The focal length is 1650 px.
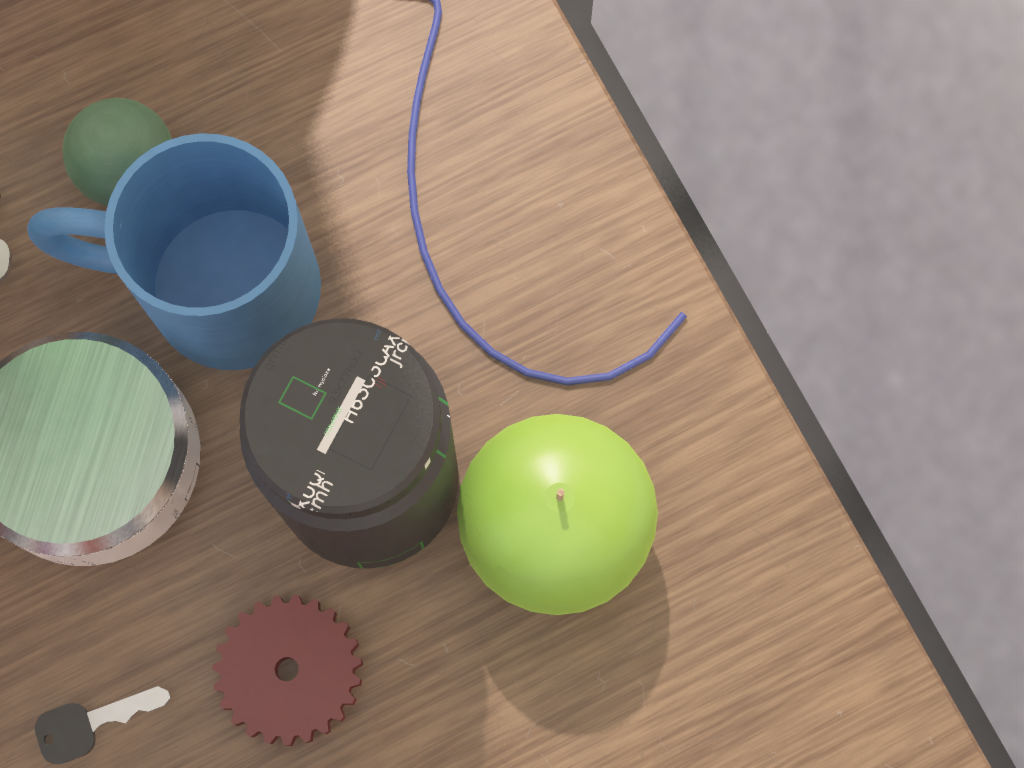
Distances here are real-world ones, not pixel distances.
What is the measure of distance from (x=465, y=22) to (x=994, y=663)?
0.860 metres

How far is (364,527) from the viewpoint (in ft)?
1.765

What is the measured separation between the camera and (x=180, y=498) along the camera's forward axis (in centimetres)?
62.0

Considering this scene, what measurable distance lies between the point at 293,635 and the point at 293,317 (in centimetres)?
12.0

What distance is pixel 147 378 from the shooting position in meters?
0.613

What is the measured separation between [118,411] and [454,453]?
12.8 cm

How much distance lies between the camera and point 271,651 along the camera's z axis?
2.017 ft

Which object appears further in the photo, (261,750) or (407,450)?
(261,750)

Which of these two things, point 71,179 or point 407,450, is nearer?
point 407,450

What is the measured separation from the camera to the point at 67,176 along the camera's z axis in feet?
2.198

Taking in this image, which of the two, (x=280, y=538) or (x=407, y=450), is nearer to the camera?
(x=407, y=450)

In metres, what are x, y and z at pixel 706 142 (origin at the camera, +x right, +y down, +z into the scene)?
(0.167, -0.207, 1.417)

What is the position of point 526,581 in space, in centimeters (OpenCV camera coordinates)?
(0.5, 6.9, 57.6)

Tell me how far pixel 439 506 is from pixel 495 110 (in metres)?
0.181

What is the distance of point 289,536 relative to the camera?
63.4 cm

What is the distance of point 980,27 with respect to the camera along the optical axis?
0.868m

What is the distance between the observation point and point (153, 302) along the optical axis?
1.897 ft
